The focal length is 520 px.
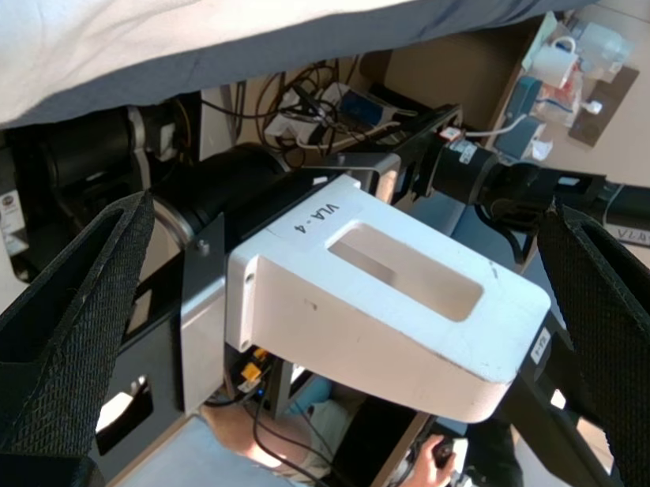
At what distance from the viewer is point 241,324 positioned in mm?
492

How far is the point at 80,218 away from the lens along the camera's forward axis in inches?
27.97

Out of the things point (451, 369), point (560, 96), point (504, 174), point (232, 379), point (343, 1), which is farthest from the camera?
point (560, 96)

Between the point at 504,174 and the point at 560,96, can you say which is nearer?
the point at 504,174

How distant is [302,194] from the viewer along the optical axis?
0.533 m

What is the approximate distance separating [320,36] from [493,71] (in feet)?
3.651

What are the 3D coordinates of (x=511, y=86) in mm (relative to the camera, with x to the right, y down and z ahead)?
(460, -391, 1289)

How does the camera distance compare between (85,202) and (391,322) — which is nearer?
(391,322)

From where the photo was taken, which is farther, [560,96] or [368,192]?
[560,96]

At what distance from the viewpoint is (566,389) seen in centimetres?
46.3

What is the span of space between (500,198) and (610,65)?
3.231ft

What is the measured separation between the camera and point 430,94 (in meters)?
1.535

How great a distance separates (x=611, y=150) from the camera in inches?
62.34

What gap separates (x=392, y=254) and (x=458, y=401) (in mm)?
156

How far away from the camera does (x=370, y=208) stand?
53.6cm

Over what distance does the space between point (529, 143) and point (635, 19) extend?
0.431 meters

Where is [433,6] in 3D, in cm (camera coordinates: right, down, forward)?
(9.9, -21.8, 47.5)

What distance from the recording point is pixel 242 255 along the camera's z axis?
17.80 inches

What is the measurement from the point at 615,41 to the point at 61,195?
1.424 metres

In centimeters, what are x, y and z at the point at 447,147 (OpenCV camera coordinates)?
(17.1, -13.6, 73.2)

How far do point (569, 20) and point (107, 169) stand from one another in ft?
4.330

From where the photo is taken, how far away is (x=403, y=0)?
383 mm

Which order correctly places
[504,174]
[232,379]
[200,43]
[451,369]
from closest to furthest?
1. [200,43]
2. [451,369]
3. [232,379]
4. [504,174]
